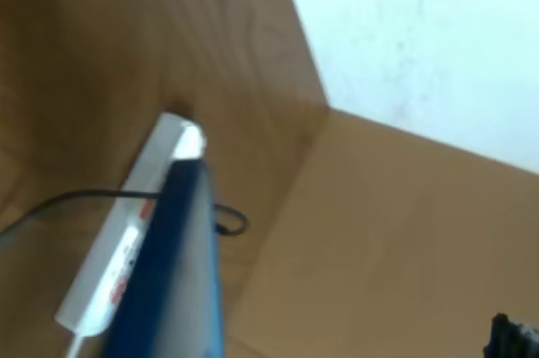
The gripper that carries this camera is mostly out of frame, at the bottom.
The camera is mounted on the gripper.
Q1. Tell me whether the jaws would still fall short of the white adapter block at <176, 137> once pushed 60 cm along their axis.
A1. no

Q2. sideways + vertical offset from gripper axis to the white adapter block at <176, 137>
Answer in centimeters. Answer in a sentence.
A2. Move 5.4 cm to the left and 11.7 cm down.

